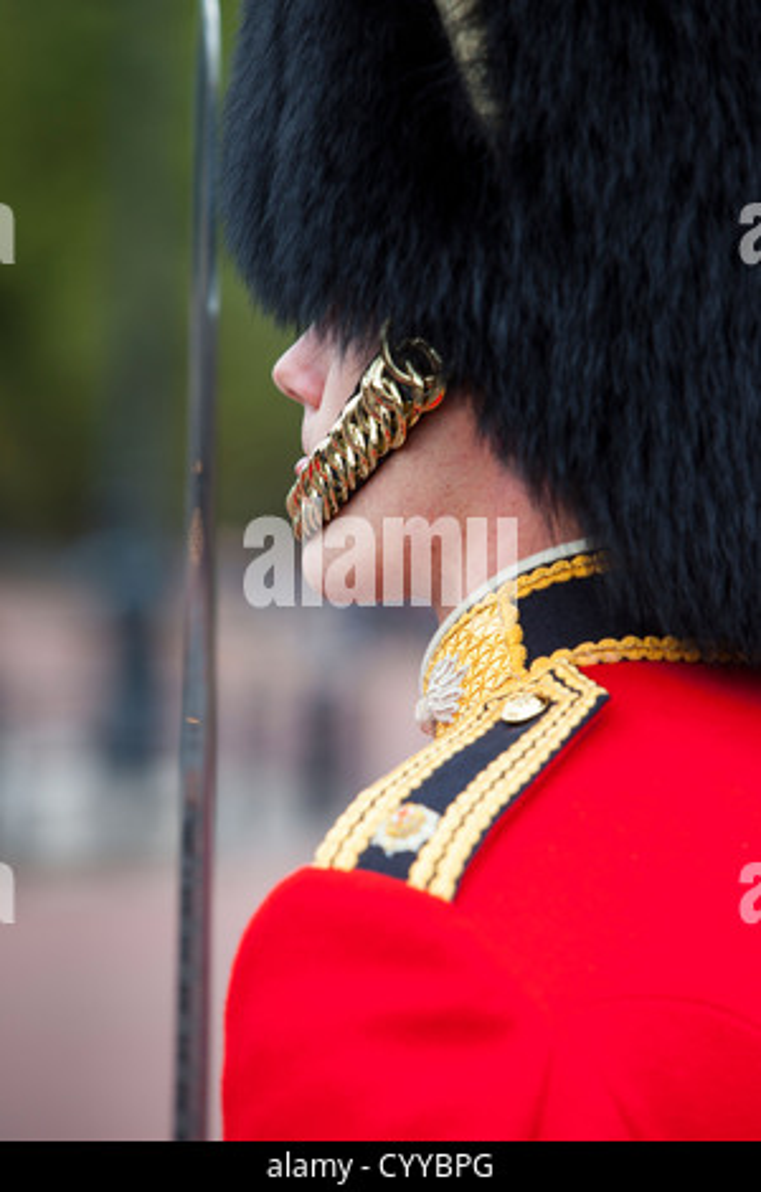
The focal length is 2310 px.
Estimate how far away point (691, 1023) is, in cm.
73.4
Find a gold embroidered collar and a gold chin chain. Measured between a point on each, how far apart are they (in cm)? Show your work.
Gold embroidered collar: at (528, 637), depth: about 84.9 cm
Gold chin chain: at (366, 432), depth: about 86.5 cm
Gap across the image: about 9.7 cm
Depth gap = 86.5 - 84.9 = 1.6 cm
Straight-line distance = sqrt(gap across the image^2 + depth gap^2) = sqrt(9.7^2 + 1.6^2) = 9.8 cm
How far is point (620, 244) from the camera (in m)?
0.83
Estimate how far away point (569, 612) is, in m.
0.85
